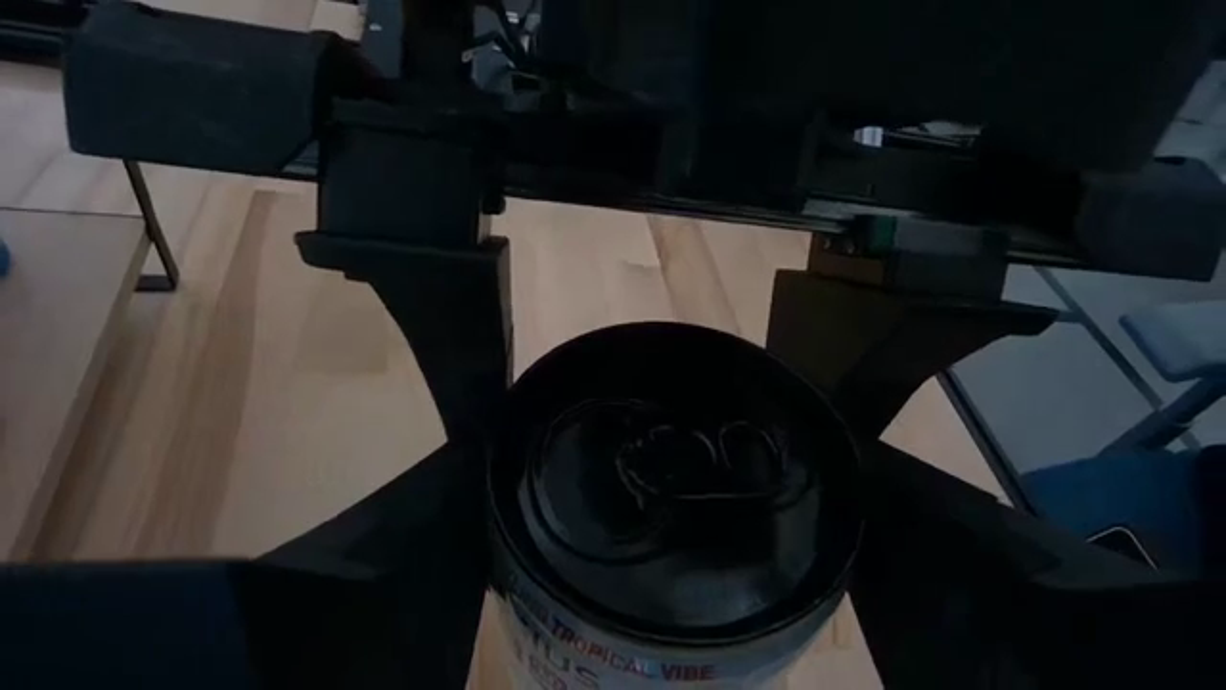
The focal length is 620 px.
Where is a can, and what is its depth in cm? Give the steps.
Pixel: (675, 487)
Endpoints: (491, 508), (857, 502)
Size in the image = √((857 - 491)² + (508 - 502)²) = 366 px
Actual size ≈ 5.3 cm
Depth = focal length × actual size / size in the image = 620 × 5.3 / 366 = 9.0 cm
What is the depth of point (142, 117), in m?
0.078
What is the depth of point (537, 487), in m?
0.085
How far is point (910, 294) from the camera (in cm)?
10.9
